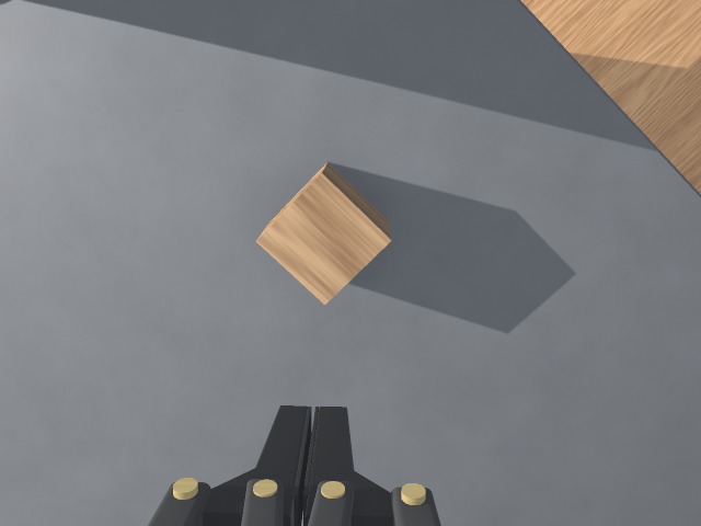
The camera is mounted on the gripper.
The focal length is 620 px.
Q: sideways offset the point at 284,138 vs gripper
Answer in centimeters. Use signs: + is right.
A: -3.9
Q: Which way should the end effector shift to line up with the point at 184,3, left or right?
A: left
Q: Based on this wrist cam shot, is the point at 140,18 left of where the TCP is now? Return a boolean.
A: true
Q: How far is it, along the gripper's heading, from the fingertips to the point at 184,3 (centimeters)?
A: 28.3
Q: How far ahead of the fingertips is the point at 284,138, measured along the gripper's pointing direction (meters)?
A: 0.281
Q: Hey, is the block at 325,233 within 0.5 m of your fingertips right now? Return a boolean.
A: true
